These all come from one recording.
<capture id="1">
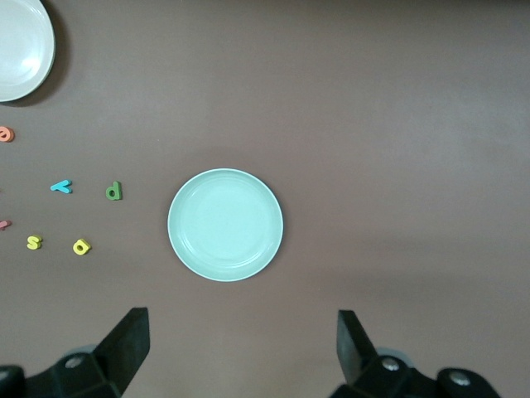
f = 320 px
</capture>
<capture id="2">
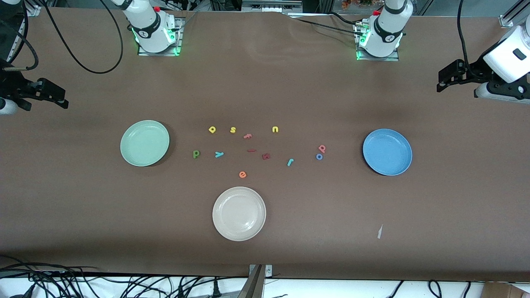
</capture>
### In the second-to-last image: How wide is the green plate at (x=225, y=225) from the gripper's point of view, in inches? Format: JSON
{"result_in": 7.9}

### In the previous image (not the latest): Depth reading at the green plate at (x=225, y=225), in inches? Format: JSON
{"result_in": 22.5}

